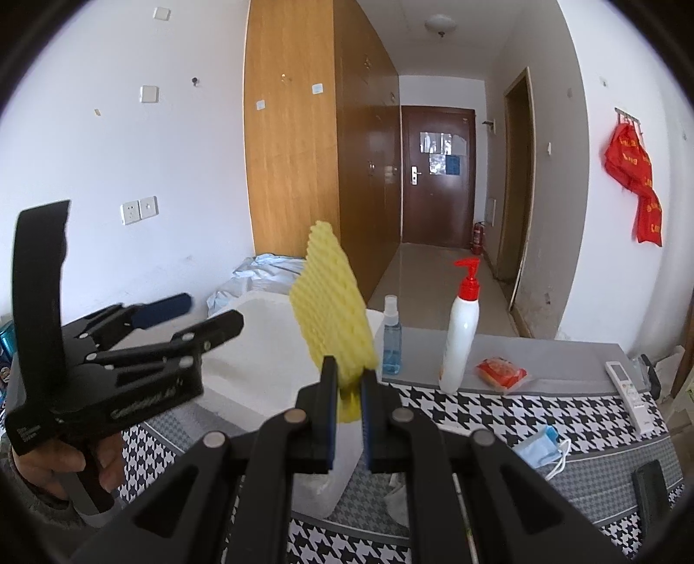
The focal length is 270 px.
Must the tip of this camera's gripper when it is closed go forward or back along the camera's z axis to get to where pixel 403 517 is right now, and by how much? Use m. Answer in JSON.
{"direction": "forward", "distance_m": 0.050}

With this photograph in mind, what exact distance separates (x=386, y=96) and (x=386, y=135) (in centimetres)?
46.0

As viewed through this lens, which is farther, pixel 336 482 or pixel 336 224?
pixel 336 224

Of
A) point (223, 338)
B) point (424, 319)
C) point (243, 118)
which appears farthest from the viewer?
point (424, 319)

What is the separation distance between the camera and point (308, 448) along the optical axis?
2.73 inches

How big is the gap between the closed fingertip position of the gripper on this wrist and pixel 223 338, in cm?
8.2

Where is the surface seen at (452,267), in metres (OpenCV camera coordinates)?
(1.203, -0.317, 2.887)

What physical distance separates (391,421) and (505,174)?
114.74 inches

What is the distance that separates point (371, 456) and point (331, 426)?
1.6 cm

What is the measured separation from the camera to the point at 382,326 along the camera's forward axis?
0.263m

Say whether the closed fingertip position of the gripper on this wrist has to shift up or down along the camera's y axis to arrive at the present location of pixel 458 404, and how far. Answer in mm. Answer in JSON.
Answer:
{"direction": "down", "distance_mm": 121}

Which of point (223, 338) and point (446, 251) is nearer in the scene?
point (223, 338)

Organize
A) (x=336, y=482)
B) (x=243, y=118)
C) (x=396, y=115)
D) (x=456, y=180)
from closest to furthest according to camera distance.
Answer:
(x=336, y=482)
(x=243, y=118)
(x=396, y=115)
(x=456, y=180)

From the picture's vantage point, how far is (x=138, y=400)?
0.267ft

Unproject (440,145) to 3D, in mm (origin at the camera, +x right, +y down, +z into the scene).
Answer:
(1271, -2035, 3051)

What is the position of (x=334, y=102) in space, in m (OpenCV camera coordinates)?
(-0.065, -0.977, 1.089)

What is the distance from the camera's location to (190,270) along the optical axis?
1141 mm

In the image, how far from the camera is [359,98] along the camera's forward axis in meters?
1.405

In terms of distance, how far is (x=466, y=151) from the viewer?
2967 mm

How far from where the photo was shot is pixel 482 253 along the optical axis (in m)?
3.272

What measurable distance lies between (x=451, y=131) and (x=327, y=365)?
386.4cm

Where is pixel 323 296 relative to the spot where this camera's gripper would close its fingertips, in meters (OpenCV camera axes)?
(-0.013, -0.036, 0.010)

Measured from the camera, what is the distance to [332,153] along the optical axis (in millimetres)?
1221

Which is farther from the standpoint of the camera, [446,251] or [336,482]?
[446,251]

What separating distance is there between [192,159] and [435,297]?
6.838 ft

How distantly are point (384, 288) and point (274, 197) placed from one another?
136.8cm

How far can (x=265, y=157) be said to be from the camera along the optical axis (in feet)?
4.356
